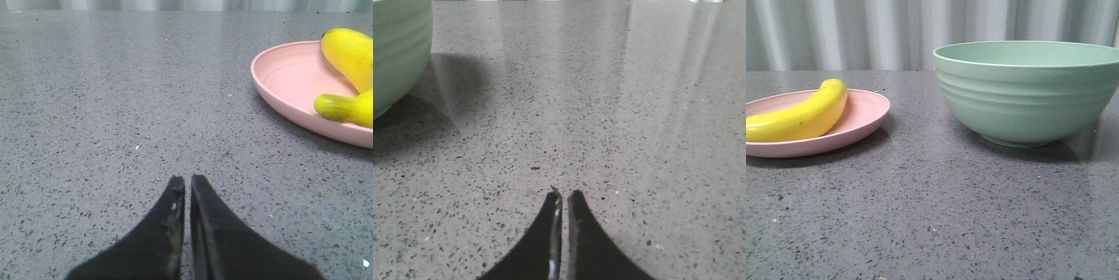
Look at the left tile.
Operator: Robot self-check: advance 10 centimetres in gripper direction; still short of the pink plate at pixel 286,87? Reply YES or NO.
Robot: YES.
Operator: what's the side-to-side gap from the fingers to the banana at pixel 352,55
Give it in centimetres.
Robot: Close to 16.0 centimetres right.
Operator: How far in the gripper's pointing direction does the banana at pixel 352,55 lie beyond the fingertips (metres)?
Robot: Estimated 0.182 metres.
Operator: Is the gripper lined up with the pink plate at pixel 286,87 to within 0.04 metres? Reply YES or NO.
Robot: NO.
